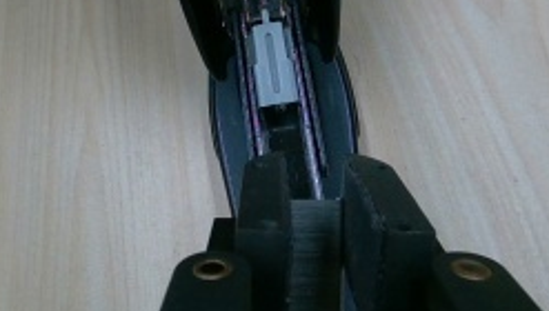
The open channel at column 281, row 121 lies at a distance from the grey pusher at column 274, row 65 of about 17 mm.
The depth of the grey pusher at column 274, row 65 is 149 mm.
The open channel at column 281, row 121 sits 150 mm from the camera.
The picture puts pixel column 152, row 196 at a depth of 184 mm.
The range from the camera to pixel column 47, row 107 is 202 mm.
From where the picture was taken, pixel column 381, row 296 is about 75 mm away.
